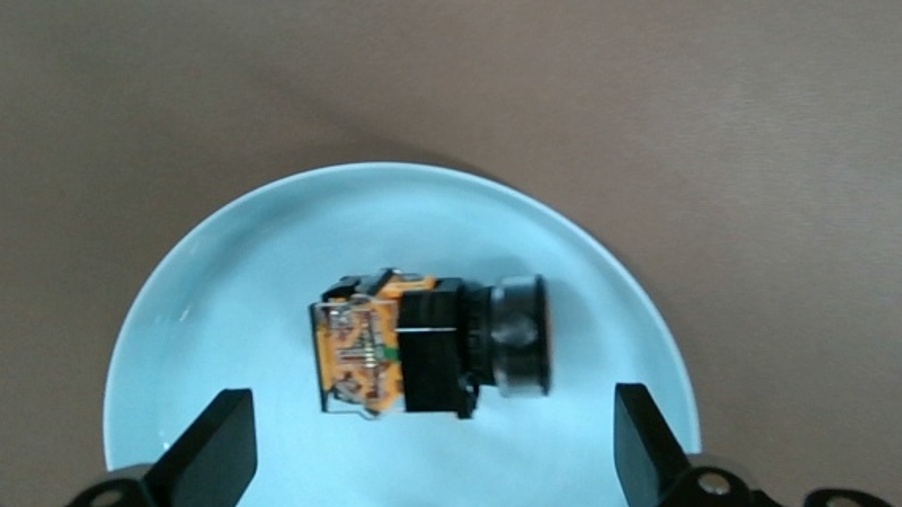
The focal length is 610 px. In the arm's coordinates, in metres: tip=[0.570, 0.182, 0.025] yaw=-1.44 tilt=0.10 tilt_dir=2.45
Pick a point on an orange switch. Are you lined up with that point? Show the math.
Orange switch: at (427, 342)
Where the gripper would land: (441, 388)
Gap right in the picture ≈ -0.003 m
Gap up in the picture ≈ 0.014 m
Picture right, in the arm's axes = (cos(yaw), sin(yaw)) = (cos(-1.44), sin(-1.44)) = (0.130, -0.991)
Picture up, in the arm's axes = (-sin(yaw), cos(yaw)) = (0.991, 0.130)
Move = gap right × picture right + gap up × picture up = -0.003 × (0.130, -0.991) + 0.014 × (0.991, 0.130) = (0.013, 0.005) m
Goal = tip + move = (0.570, 0.182) + (0.013, 0.005) = (0.583, 0.187) m
Length of the move = √(0.013² + 0.005²) = 0.014 m
Lined up (within 0.02 m)? 0.014 < 0.02, so yes
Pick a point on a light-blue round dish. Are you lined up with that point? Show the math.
Light-blue round dish: at (254, 303)
Where the gripper would land: (441, 388)
Gap right in the picture ≈ -0.065 m
Gap up in the picture ≈ 0.014 m
Picture right, in the arm's axes = (cos(yaw), sin(yaw)) = (cos(-1.44), sin(-1.44)) = (0.130, -0.991)
Picture up, in the arm's axes = (-sin(yaw), cos(yaw)) = (0.991, 0.130)
Move = gap right × picture right + gap up × picture up = -0.065 × (0.130, -0.991) + 0.014 × (0.991, 0.130) = (0.005, 0.066) m
Goal = tip + move = (0.570, 0.182) + (0.005, 0.066) = (0.575, 0.248) m
Length of the move = √(0.005² + 0.066²) = 0.066 m
Lined up (within 0.02 m)? 0.066 ≥ 0.02, so no
